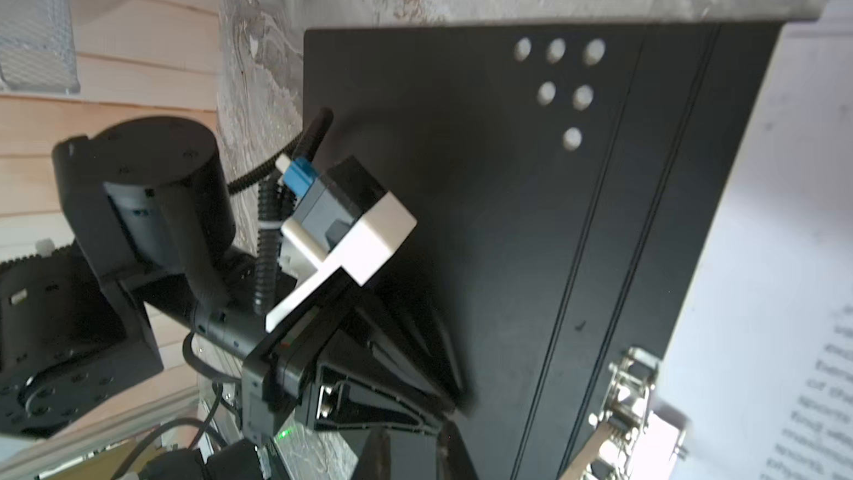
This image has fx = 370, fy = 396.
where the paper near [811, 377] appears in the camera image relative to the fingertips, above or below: Above.
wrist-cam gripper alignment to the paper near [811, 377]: Right by 0.12 m, up by 0.01 m.
